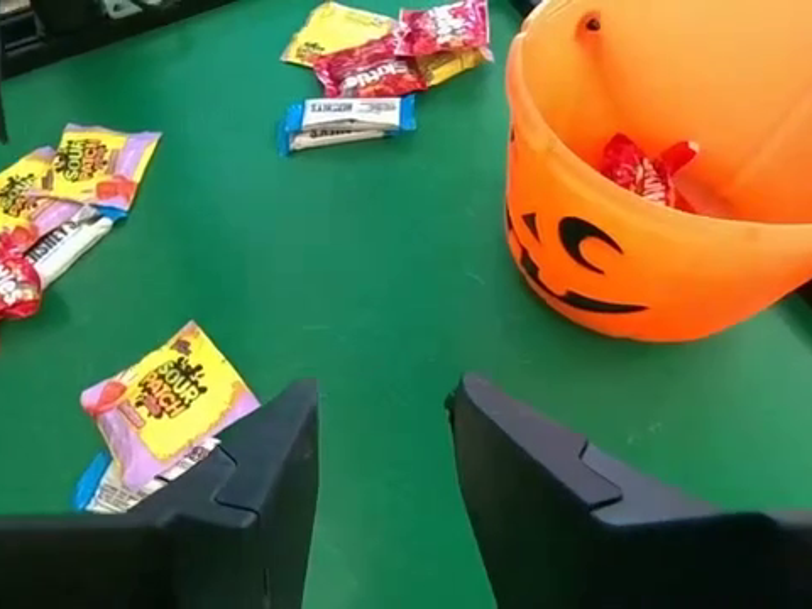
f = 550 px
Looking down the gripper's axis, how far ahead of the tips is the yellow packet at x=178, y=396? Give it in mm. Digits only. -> 184
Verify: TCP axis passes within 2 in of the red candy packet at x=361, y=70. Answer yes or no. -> No
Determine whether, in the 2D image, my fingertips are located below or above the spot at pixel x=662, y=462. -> Above
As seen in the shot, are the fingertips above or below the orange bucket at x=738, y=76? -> Below
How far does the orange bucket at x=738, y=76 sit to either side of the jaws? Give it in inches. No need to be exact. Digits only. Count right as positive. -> 8
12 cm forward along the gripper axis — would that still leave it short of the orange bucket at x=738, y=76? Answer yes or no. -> Yes
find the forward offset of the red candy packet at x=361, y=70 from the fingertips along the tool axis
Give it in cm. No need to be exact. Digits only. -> 37
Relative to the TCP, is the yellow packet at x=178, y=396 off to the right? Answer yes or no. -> No
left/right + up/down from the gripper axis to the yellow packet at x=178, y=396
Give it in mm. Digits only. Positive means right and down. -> [-105, 106]
